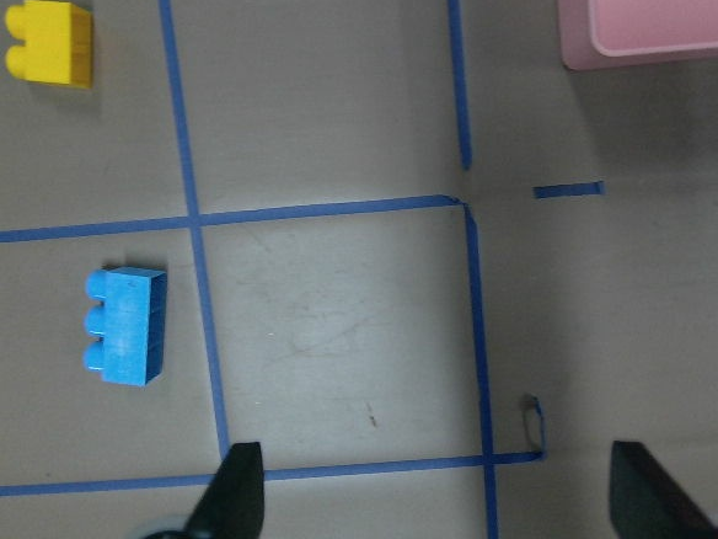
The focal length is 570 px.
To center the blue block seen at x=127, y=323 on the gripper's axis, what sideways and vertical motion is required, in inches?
9.5 inches to the left and 1.7 inches down
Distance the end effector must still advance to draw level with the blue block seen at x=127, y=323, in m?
0.312 metres
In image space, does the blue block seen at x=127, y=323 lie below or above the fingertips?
above
